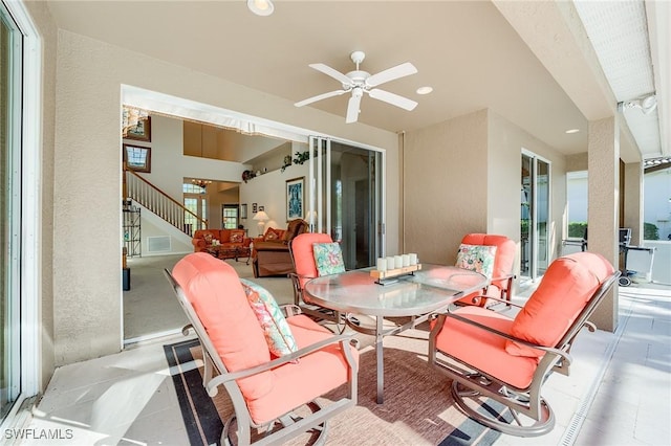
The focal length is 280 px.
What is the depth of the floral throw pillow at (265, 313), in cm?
129.5
